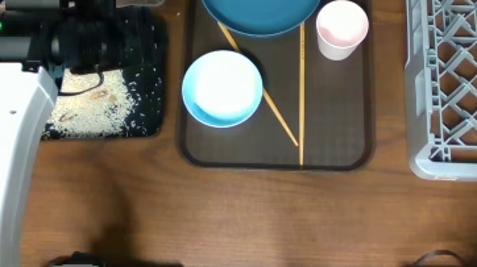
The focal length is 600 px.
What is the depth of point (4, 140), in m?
0.451
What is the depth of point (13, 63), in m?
0.483
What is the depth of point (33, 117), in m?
0.482
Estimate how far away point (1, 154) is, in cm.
44.5
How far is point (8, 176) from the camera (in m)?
0.441
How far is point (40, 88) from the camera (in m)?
0.485
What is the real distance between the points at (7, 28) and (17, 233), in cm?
16.6
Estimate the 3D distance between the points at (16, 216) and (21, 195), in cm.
1.7
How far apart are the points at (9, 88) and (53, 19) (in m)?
0.075
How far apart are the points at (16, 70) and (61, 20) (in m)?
0.073
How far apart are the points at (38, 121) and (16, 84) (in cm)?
3.9
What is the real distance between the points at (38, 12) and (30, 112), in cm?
9.1
